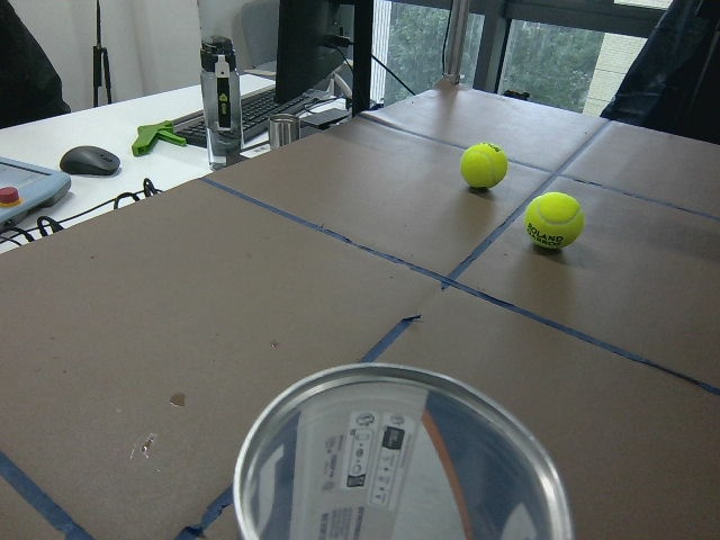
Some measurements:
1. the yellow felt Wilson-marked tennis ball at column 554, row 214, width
6.5 centimetres
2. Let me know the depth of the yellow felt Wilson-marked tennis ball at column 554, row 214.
60.9 centimetres
